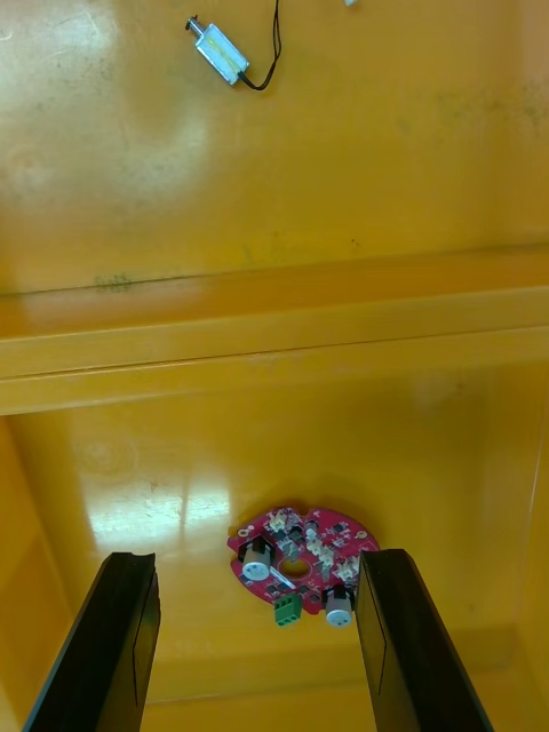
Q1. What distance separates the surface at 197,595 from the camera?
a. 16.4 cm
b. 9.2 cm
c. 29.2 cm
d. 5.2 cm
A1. c.

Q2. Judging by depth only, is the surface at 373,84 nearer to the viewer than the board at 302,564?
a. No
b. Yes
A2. b.

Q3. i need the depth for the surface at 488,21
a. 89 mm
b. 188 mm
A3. b.

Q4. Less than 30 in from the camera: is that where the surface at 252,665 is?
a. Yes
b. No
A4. a.

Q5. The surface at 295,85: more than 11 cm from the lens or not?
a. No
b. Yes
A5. b.

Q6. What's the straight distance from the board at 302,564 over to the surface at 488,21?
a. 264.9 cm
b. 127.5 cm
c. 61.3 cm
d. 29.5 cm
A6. d.

